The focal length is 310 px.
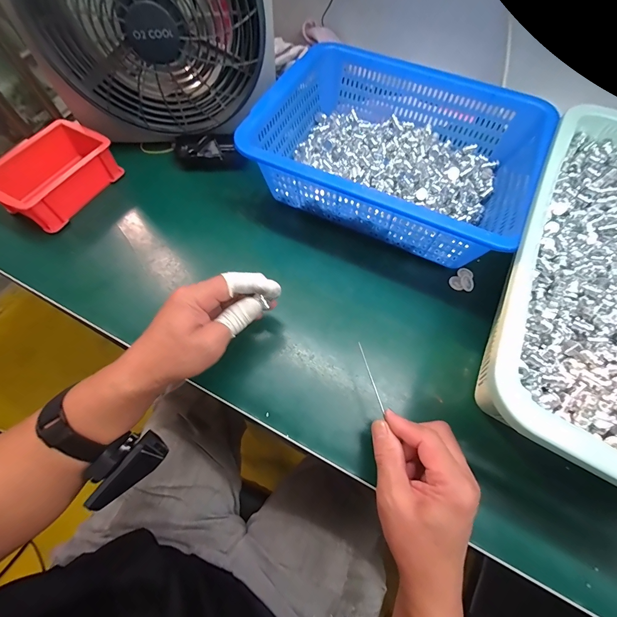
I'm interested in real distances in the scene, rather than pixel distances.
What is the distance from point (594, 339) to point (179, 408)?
0.535m

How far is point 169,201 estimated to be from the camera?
468 mm

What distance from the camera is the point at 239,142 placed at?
0.364 metres

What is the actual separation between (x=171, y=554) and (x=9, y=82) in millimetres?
1553

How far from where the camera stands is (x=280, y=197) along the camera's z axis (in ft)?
1.436

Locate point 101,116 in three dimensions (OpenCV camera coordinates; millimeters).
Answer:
(-307, -284, 459)

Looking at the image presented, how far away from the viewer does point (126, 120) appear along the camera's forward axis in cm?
46.4

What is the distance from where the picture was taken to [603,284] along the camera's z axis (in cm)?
31.3

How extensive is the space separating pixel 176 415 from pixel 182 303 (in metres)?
0.308

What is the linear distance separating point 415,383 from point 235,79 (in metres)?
0.497

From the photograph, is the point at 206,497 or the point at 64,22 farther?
the point at 206,497

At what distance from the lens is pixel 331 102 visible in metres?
0.499

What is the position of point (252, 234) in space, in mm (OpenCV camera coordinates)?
(-81, -107, 446)

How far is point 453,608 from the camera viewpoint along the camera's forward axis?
0.227 metres

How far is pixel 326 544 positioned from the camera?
433mm

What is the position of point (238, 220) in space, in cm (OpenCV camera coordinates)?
(-10.2, -12.8, 45.0)

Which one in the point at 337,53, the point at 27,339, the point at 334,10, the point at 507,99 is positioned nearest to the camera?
the point at 507,99

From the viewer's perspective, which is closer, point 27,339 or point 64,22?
point 64,22

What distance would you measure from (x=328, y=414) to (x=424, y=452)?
0.347ft

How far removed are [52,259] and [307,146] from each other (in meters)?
0.384

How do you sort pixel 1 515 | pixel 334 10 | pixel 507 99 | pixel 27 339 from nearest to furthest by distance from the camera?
pixel 1 515
pixel 507 99
pixel 334 10
pixel 27 339

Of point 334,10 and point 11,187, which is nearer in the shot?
point 11,187

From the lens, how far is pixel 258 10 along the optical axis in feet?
1.249
